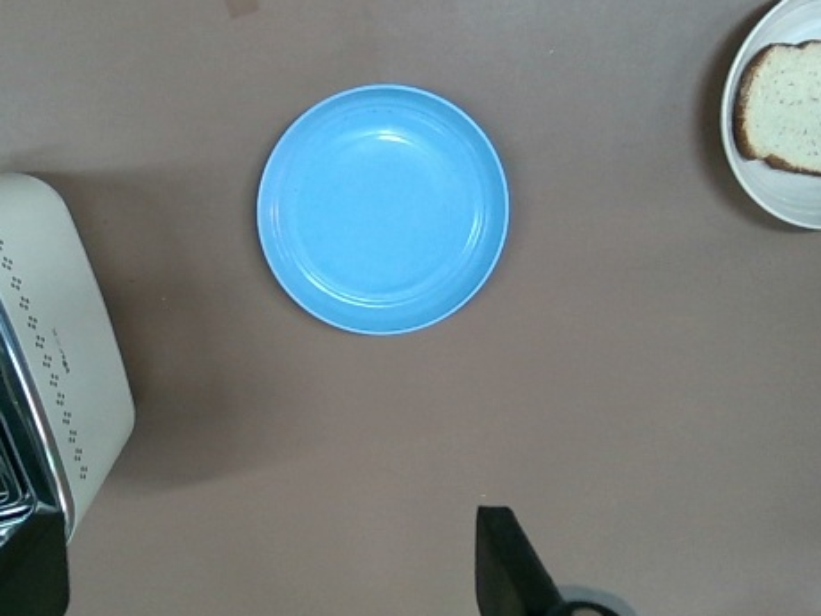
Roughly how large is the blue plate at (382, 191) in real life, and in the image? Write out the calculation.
Actual size ~ 19.8 cm
Opposite edges: (257, 209), (507, 209)
Apparent size = 507 - 257 = 250 px
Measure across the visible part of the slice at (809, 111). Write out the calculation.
Actual size ~ 10.3 cm
Opposite edges: (809, 41), (809, 174)
Apparent size = 174 - 41 = 133 px
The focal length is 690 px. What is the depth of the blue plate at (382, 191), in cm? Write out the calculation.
Distance = focal length * actual size / apparent size = 690 * 19.8 / 250 = 54.6 cm
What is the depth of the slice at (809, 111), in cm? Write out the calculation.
Distance = focal length * actual size / apparent size = 690 * 10.3 / 133 = 53.4 cm
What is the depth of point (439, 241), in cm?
56.5
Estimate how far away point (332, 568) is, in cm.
63.4
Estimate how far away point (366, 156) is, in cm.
55.1
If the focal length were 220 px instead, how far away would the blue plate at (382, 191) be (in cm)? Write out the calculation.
Distance = focal length * actual size / apparent size = 220 * 19.8 / 250 = 17.4 cm
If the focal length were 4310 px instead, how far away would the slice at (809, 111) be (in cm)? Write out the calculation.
Distance = focal length * actual size / apparent size = 4310 * 10.3 / 133 = 333.8 cm
